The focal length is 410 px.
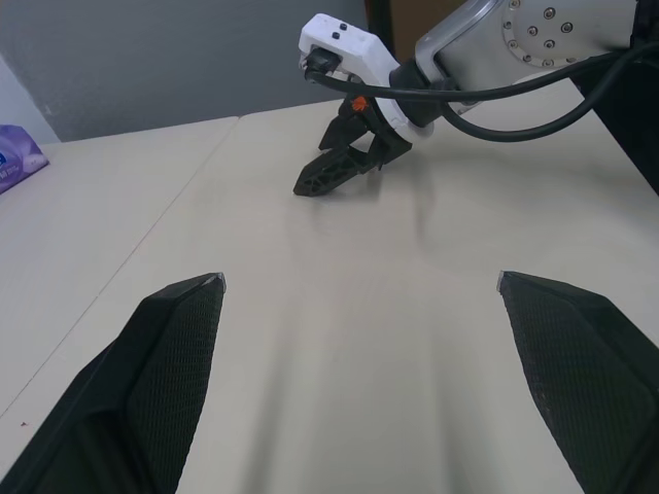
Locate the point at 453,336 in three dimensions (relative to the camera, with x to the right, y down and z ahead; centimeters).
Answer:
(6.8, 4.7, 22.0)

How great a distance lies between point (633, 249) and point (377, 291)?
0.512 ft

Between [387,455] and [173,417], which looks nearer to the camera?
[173,417]

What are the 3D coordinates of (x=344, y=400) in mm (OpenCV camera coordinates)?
(8, 77, 205)

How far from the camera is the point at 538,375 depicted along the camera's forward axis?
8.6 cm

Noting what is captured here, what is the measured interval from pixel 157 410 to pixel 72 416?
0.041 ft

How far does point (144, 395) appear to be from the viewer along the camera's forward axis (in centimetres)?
6.2

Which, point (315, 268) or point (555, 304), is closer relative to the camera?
point (555, 304)

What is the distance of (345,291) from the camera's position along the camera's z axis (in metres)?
0.263

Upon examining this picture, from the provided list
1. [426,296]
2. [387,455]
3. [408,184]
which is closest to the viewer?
[387,455]

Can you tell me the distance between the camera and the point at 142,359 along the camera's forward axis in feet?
0.208

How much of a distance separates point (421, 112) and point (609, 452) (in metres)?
0.255

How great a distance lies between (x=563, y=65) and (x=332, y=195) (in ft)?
0.632

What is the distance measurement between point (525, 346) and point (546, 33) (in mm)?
210

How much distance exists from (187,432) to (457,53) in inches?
10.09

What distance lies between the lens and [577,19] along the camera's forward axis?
0.700ft

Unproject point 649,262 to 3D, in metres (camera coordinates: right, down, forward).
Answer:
(0.184, 0.007, 0.230)

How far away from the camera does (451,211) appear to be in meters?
0.303

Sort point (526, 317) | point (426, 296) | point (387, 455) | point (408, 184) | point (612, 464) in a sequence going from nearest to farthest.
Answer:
1. point (612, 464)
2. point (526, 317)
3. point (387, 455)
4. point (426, 296)
5. point (408, 184)

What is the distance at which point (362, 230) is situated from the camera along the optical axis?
0.309m

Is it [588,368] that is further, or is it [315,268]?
[315,268]

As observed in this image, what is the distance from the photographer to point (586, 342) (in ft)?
0.227

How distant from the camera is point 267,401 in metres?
0.212
